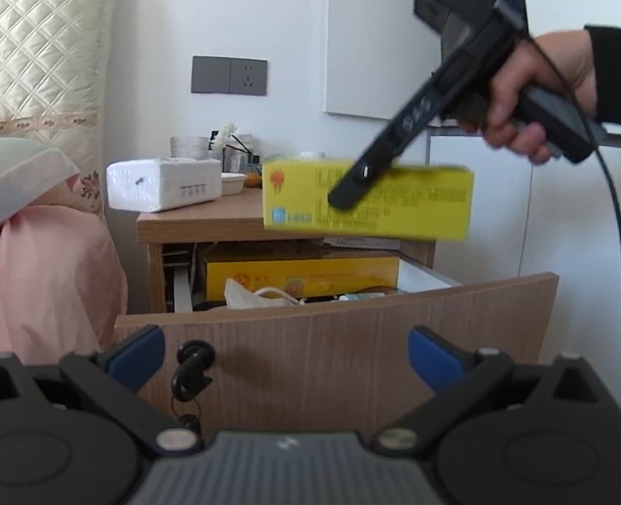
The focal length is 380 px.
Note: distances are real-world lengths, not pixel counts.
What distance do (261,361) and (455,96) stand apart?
0.20 metres

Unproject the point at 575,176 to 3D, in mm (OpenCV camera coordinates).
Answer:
(509, -140, 576)

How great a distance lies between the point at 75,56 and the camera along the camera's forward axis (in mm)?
510

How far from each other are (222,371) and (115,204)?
11.28 inches

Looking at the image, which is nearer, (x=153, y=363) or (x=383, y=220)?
(x=153, y=363)

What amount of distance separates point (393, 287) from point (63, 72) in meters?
0.67

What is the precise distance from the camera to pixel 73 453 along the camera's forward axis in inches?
1.88

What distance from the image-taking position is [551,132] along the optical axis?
22.2 centimetres

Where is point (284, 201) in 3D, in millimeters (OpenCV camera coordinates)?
(-19, -38, 276)

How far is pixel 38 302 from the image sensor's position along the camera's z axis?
0.814ft

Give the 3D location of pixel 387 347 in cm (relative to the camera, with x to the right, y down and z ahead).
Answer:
(5.6, 6.8, 26.1)

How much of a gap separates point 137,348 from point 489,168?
856mm

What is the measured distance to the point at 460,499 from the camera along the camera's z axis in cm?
4.4

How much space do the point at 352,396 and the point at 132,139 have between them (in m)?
0.69

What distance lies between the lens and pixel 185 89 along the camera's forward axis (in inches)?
28.39

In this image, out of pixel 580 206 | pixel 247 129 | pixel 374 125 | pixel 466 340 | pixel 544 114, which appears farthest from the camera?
pixel 374 125

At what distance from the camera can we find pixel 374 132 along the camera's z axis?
916mm

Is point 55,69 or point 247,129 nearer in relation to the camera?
point 55,69

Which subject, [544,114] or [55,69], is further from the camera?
[55,69]

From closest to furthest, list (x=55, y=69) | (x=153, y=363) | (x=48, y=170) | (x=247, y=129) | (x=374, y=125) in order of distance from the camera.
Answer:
(x=153, y=363) → (x=48, y=170) → (x=55, y=69) → (x=247, y=129) → (x=374, y=125)

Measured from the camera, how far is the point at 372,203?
0.27 m

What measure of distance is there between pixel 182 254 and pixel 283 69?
561mm

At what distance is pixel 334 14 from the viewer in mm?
771
